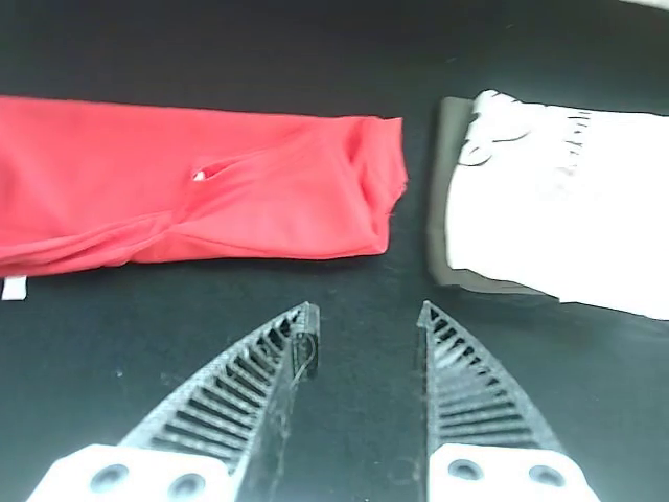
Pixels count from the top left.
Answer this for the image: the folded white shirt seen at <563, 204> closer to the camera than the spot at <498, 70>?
yes
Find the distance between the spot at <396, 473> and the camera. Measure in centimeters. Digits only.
32
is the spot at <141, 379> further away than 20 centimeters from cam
yes
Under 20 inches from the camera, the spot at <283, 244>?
yes
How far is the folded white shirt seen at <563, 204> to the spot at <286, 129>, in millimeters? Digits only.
209
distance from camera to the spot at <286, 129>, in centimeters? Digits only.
37
